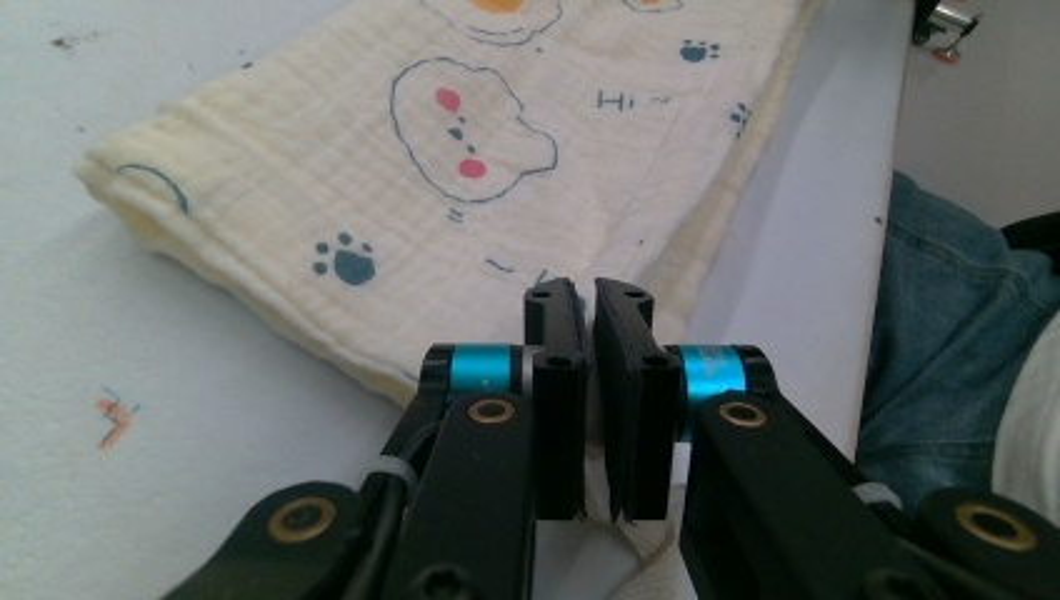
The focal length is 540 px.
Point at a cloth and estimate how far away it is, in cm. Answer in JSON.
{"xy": [438, 163], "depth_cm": 15.3}
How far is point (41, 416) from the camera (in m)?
0.109
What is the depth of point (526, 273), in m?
0.131
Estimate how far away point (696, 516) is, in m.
0.072
